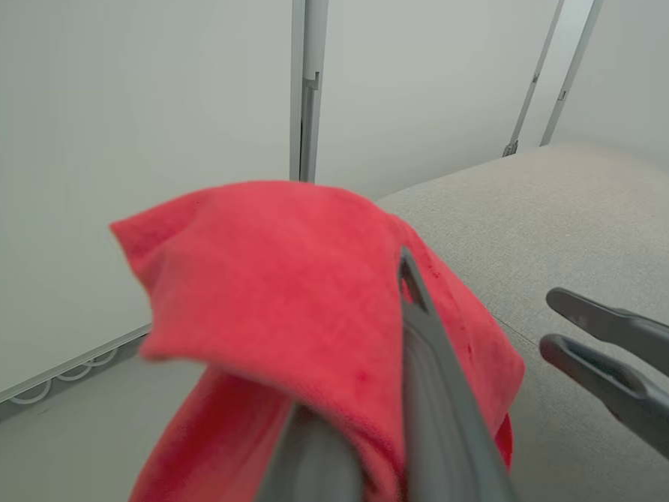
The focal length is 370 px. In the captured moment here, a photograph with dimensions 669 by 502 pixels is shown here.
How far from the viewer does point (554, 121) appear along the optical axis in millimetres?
1318

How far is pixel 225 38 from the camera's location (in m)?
0.564

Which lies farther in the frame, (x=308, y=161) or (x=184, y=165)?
(x=308, y=161)

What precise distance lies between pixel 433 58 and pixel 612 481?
92.6cm

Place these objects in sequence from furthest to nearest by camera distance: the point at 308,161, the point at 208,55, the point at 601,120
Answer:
1. the point at 601,120
2. the point at 308,161
3. the point at 208,55

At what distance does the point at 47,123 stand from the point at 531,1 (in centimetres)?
131.2

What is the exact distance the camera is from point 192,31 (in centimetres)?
53.2

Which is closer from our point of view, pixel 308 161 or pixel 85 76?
pixel 85 76

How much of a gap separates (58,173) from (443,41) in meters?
0.855

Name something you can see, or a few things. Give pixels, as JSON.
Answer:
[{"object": "cloth", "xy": [271, 272]}]

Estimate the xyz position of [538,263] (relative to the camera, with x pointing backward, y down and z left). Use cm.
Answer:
(-46.3, 1.9, -27.5)

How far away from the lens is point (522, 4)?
3.388 ft

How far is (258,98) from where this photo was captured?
64.9 centimetres

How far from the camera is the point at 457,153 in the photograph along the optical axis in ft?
4.001

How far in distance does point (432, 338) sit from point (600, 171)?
0.959m

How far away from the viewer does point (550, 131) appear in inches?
53.02

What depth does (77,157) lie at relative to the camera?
0.525 m

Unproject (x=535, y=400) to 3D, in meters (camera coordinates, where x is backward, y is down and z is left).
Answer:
(-0.380, 0.166, -0.221)
